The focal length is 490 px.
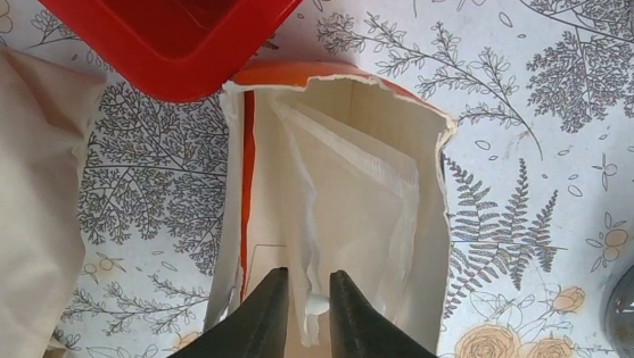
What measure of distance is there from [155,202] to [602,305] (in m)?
0.262

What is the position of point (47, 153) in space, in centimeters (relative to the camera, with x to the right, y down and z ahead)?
(-10.5, -1.0, 19.1)

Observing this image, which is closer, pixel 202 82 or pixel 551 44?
pixel 202 82

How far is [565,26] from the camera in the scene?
0.235m

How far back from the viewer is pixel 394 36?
0.232 meters

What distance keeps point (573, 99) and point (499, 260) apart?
0.092 meters

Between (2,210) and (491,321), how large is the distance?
25.2 centimetres

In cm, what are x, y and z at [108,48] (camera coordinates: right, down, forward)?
(-6.3, -3.9, 15.1)

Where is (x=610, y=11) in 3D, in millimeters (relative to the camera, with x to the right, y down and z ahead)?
(138, -78, 234)

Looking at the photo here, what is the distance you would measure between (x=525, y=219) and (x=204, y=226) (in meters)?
0.172

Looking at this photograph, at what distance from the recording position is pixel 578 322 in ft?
0.937

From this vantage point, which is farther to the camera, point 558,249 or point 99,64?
point 558,249

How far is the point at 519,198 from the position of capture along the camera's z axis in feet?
0.851

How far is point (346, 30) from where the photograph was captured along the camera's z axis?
9.04 inches

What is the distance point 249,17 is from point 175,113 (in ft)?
0.326

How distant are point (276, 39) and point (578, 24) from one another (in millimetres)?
143

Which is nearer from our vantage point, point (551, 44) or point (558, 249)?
point (551, 44)

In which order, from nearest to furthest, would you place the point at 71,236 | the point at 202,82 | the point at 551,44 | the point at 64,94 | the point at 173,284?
1. the point at 202,82
2. the point at 71,236
3. the point at 64,94
4. the point at 551,44
5. the point at 173,284

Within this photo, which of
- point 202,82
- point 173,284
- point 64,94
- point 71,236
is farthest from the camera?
point 173,284

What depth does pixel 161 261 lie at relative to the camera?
0.258m

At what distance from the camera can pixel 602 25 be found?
0.236 m

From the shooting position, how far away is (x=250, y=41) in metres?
0.152

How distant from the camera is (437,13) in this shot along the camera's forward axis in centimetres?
23.0
